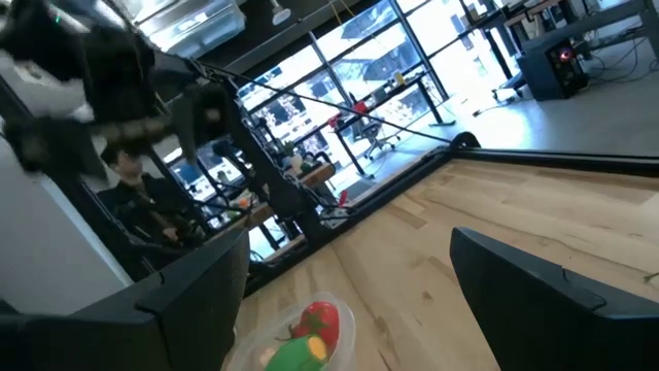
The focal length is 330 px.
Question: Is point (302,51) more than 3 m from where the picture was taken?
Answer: yes

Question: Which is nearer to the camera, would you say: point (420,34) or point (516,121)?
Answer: point (516,121)

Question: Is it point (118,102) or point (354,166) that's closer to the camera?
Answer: point (118,102)

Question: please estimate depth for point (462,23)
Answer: 3.88 m

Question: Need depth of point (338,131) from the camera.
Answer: 4.11 m

